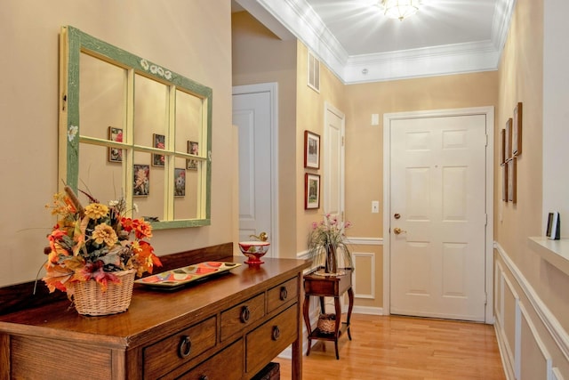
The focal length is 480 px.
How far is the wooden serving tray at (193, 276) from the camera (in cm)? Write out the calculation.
Opposite edges: (148, 286), (237, 263)
True size: about 33.9 cm
Size in pixels = sqrt((237 - 148)^2 + (286 - 263)^2) = 92 px
Depth = focal length * true size / size in pixels = 480 * 33.9 / 92 = 176.9 cm
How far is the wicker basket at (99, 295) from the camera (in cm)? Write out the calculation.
Opposite edges: (73, 300), (132, 290)
True size: about 15.6 cm
Size in pixels = sqrt((132 - 73)^2 + (300 - 290)^2) = 60 px
Depth = focal length * true size / size in pixels = 480 * 15.6 / 60 = 124.8 cm
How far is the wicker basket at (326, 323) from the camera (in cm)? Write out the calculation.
Opposite edges: (326, 313), (326, 333)
True size: about 15.9 cm
Size in pixels = 333 - 313 = 20 px
Depth = focal length * true size / size in pixels = 480 * 15.9 / 20 = 381.6 cm
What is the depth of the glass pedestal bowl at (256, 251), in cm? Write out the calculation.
Opposite edges: (238, 245), (270, 245)
True size: about 14.5 cm
Size in pixels = 270 - 238 = 32 px
Depth = focal length * true size / size in pixels = 480 * 14.5 / 32 = 217.5 cm
